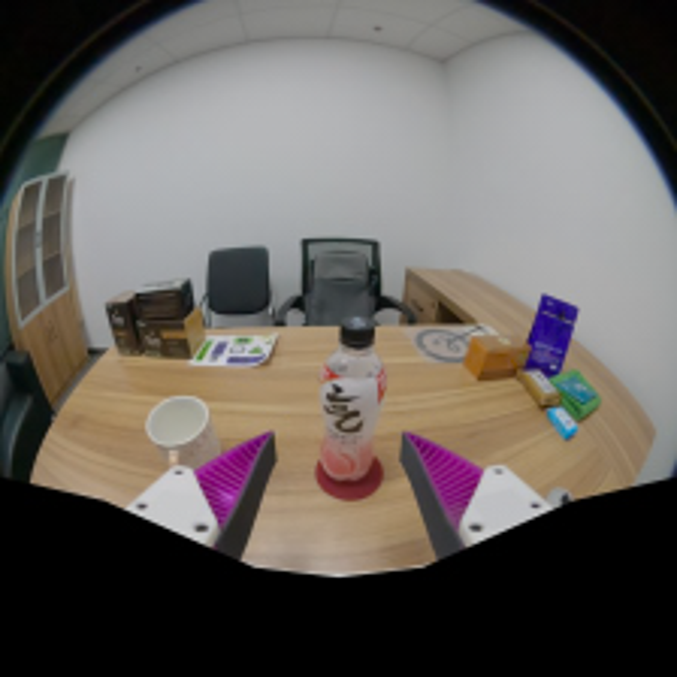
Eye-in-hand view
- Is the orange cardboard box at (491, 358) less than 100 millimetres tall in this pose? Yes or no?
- yes
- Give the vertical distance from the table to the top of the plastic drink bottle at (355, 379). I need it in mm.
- Its top is 213 millimetres up.
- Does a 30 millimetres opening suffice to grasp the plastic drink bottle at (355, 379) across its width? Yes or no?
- no
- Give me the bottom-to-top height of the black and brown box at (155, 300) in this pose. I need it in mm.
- It stands 171 millimetres high.
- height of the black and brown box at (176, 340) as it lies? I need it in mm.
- I'd say 85 millimetres.
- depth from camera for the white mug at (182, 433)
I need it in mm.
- It's about 310 millimetres away.
